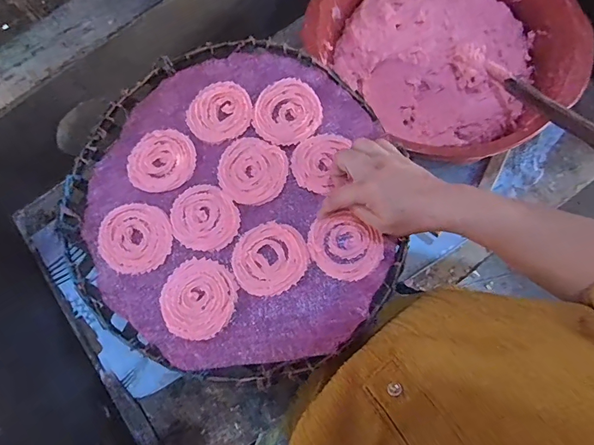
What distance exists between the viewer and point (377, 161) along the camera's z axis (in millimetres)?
384

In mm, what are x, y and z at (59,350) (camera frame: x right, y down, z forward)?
(-370, 200, 631)

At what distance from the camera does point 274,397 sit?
1.978 feet

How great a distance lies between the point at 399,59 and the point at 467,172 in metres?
0.21

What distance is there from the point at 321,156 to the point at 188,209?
16.2cm

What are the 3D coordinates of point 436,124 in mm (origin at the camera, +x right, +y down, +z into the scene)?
(201, -142, 584)

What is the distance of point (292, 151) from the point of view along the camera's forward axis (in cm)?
45.9

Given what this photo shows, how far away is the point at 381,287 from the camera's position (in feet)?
1.35

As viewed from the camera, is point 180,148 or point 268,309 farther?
point 180,148

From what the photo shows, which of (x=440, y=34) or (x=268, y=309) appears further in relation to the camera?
(x=440, y=34)

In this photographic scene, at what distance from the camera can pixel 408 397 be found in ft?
1.00

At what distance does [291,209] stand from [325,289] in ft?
0.32

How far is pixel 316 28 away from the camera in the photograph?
0.59m

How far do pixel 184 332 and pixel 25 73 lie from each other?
1.778 ft

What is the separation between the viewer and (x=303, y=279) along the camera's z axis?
42.8cm

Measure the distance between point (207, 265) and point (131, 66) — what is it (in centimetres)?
36.6

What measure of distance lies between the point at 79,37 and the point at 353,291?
618mm

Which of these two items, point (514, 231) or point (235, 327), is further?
point (235, 327)

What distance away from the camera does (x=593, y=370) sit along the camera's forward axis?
23.8cm

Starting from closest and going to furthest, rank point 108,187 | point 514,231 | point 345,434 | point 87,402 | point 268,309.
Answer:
point 345,434 < point 514,231 < point 268,309 < point 108,187 < point 87,402

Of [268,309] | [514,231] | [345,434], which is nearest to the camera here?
[345,434]

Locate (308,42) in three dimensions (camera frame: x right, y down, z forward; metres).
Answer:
(0.017, -0.259, 0.580)

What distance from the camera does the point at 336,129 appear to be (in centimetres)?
46.2
